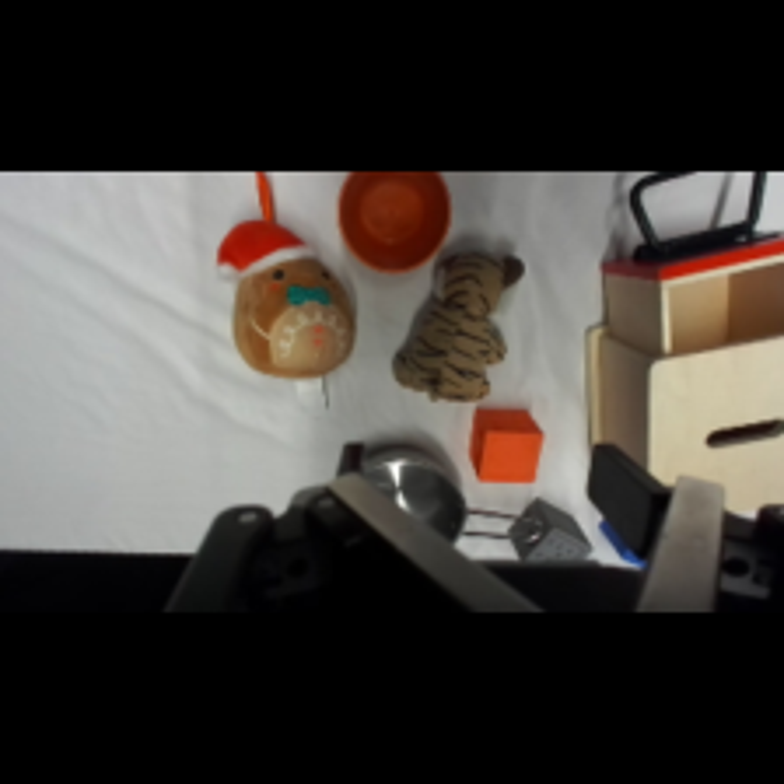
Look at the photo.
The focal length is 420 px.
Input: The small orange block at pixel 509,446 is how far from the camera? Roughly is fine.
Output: Around 40 cm.
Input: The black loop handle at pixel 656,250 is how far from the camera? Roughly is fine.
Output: Around 33 cm.
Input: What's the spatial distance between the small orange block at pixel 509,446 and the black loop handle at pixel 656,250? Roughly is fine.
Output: approx 20 cm
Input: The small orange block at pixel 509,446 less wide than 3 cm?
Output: no
